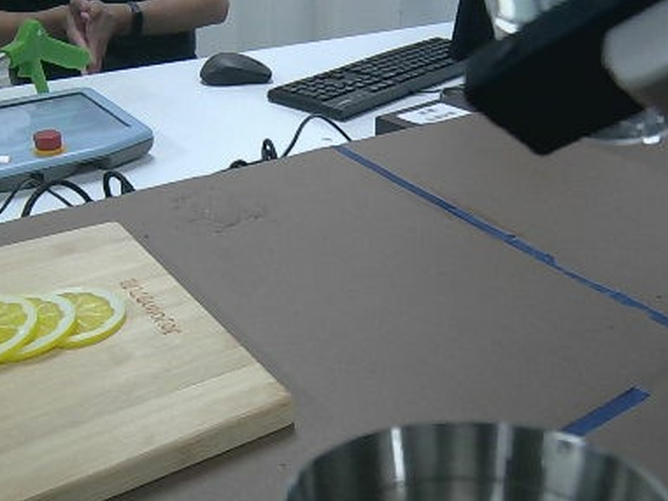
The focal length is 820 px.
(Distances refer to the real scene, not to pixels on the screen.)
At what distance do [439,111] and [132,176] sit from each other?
1.188ft

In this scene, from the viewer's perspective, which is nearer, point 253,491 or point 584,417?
point 253,491

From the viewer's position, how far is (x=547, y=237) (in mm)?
592

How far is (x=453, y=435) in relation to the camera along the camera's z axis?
0.131 metres

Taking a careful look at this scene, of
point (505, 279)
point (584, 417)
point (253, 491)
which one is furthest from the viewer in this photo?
point (505, 279)

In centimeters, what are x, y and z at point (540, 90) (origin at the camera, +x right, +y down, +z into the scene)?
(3.1, -2.4, 12.2)

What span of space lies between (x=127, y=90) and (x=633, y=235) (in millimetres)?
862

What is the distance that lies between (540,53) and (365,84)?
44.54 inches

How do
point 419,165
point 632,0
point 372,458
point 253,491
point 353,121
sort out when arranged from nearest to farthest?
point 632,0
point 372,458
point 253,491
point 419,165
point 353,121

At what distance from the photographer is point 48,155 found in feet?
3.025

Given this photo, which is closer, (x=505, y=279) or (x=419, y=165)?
(x=505, y=279)

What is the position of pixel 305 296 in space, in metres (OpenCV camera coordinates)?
(-0.017, 0.030, 0.517)

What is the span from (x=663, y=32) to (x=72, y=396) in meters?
0.353

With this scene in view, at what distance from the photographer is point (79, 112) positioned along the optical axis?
105.6 centimetres

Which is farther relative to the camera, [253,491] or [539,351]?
[539,351]

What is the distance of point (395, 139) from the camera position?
77.5cm

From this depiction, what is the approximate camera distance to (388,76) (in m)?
1.264

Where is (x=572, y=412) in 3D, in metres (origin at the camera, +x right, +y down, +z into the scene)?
(0.124, 0.084, 0.411)

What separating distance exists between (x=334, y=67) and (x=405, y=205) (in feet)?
2.534

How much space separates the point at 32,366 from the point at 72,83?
0.945m

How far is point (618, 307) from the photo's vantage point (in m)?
0.504

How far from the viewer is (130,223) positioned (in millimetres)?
608

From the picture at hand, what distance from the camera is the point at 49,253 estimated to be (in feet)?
1.733
